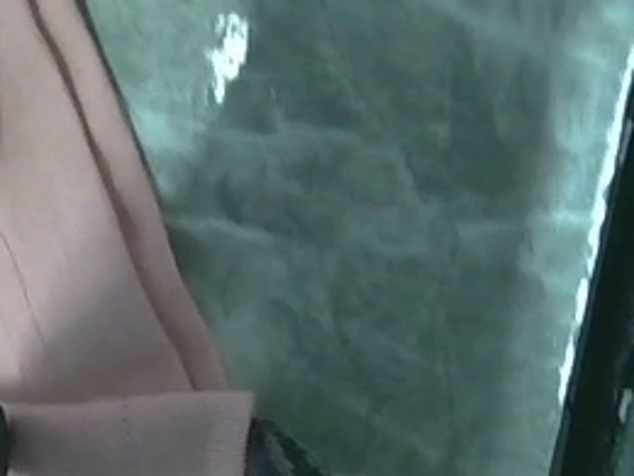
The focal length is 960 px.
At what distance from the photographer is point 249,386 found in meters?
0.148

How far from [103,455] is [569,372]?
7.1 centimetres

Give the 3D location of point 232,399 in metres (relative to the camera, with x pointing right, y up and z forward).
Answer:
(-0.013, -0.024, 0.143)

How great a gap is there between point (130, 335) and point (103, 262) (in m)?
0.012

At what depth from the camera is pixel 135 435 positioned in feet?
0.477

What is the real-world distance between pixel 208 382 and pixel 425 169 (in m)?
0.046

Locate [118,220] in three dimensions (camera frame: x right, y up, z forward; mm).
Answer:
(-30, 3, 142)

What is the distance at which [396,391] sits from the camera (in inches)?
5.69

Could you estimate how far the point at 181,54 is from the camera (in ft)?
0.443

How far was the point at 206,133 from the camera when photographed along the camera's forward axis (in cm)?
13.8

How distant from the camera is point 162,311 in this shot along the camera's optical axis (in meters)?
0.145

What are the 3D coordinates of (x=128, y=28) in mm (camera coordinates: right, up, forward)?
(-27, 29, 135)

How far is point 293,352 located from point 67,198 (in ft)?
0.136

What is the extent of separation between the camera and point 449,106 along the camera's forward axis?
0.432 ft

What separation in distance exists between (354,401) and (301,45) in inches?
2.09

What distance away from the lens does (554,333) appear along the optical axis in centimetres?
13.8

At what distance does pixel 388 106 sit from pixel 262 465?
5.1 centimetres

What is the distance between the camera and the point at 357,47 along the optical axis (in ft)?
0.431
